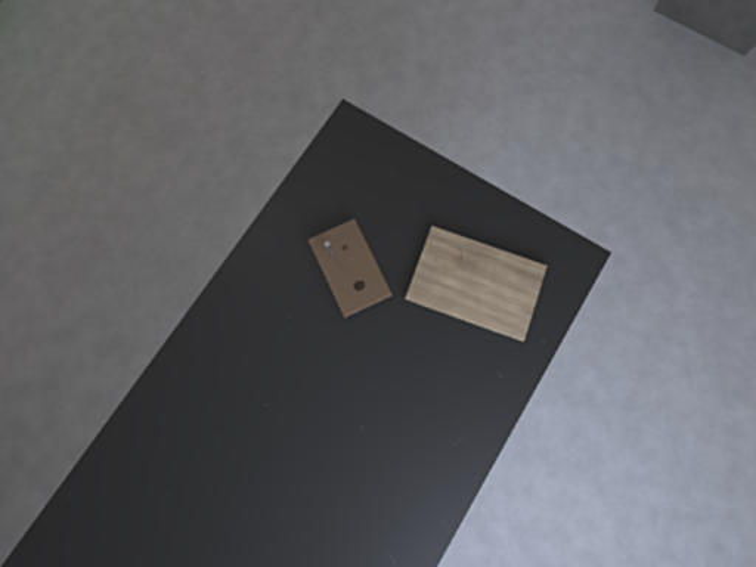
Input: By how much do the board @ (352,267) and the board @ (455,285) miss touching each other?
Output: 2.5 cm
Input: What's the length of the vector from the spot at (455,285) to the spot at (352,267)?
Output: 18.4 cm
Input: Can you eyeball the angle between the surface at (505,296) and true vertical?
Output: 90°
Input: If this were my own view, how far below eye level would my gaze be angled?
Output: 76°
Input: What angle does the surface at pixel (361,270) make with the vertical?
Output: 90°
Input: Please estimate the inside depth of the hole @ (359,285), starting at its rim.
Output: 1.2 cm
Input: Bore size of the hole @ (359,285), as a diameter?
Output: 2.1 cm
